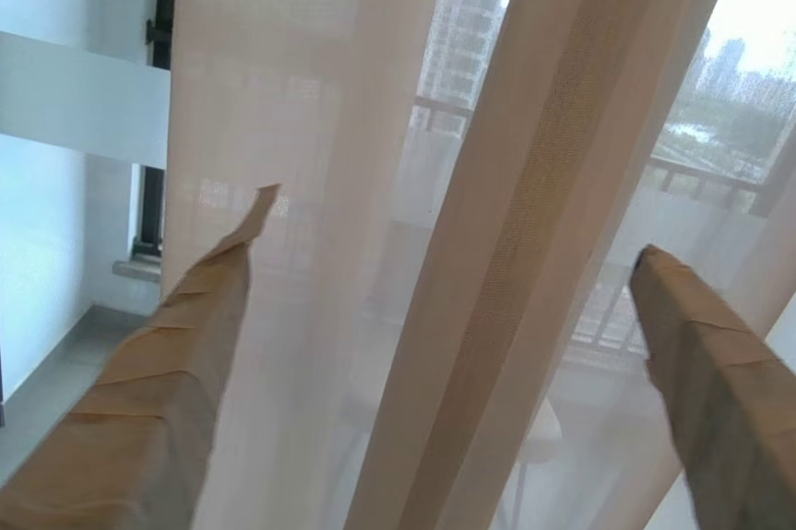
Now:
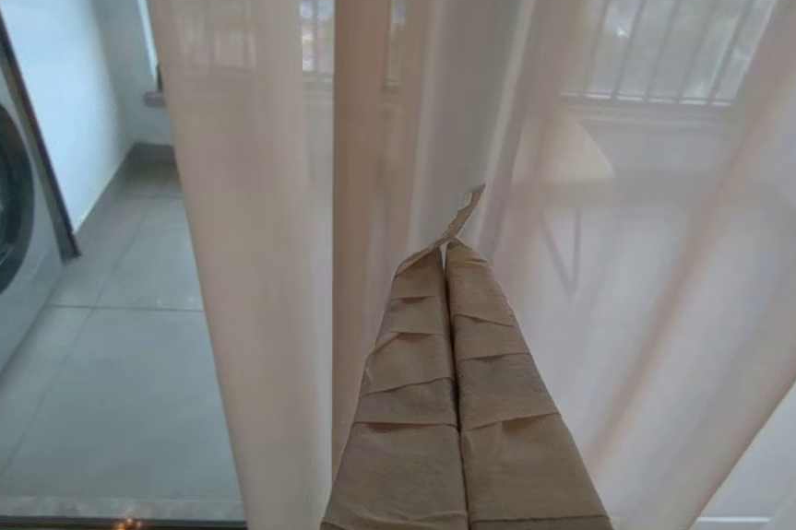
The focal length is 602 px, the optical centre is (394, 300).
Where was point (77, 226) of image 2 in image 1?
[8, 395]
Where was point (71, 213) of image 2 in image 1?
[5, 381]
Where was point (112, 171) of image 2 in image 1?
[60, 336]
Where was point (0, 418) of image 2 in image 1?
out of view
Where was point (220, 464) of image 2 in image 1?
out of view
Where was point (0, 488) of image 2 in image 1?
out of view
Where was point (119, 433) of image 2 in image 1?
out of view
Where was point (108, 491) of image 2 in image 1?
out of view
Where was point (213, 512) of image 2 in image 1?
out of view
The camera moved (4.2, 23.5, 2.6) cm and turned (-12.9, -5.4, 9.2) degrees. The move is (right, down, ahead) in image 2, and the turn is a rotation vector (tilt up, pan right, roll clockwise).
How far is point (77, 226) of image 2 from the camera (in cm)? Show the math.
Match in image 1: (8, 395)
Lens distortion: small
Without the rotation = (8, 395) rotated by (12.9, 5.4, -9.2) degrees = (98, 310)
Shift in y = 310 − 226 = 84 px
Pixels from centre = 310 − 300 = 10 px
Depth = (focal length × move down − pixels from centre × move ahead) / shift = (602 × 23.5 − 10 × 2.6) / 84 = (14147 − 26) / 84 = 14121 / 84 = 168.1 cm
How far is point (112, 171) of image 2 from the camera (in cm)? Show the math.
Match in image 1: (60, 336)
Lens distortion: small
Without the rotation = (60, 336) rotated by (12.9, 5.4, -9.2) degrees = (129, 248)
Shift in y = 248 − 171 = 77 px
Pixels from centre = 248 − 300 = -52 px
Depth = (focal length × move down − pixels from centre × move ahead) / shift = (602 × 23.5 − (-52) × 2.6) / 77 = (14147 − (-135.2)) / 77 = 14282.2 / 77 = 185.5 cm
